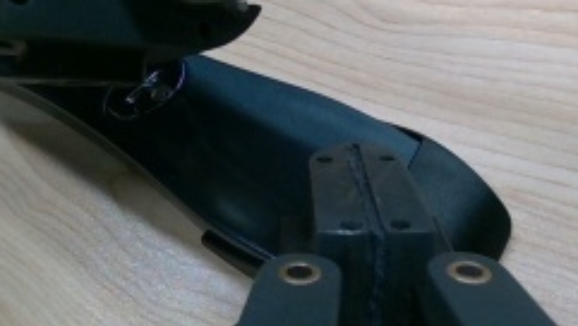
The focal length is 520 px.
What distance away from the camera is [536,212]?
0.400 feet

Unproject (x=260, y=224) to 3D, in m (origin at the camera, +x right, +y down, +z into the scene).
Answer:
(-0.006, 0.013, 0.110)

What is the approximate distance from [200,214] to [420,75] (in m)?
0.079

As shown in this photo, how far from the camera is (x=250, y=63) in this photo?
180mm

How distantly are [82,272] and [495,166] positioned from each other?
0.369 ft

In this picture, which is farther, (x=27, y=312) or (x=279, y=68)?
(x=279, y=68)

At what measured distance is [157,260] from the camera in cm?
13.9

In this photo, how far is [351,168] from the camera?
84 mm

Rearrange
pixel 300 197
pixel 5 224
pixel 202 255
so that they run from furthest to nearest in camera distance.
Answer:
pixel 5 224 → pixel 202 255 → pixel 300 197

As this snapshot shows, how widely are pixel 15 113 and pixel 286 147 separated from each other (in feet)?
0.384

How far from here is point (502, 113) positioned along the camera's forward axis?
0.466ft

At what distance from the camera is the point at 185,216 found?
0.447 ft

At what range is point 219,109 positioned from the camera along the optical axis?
5.78 inches

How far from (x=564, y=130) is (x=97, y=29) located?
0.115 meters

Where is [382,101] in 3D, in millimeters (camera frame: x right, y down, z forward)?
(28, -18, 155)

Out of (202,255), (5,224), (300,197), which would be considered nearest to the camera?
(300,197)

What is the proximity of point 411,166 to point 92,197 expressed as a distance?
0.097 meters

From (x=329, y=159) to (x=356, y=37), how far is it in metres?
0.099

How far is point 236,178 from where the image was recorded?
13.1 cm

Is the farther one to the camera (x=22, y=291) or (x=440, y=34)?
(x=440, y=34)

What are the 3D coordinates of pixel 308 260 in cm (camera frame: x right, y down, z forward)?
(0.2, 1.2, 6.4)

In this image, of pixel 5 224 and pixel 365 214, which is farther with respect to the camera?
pixel 5 224

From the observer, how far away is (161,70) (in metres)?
0.158
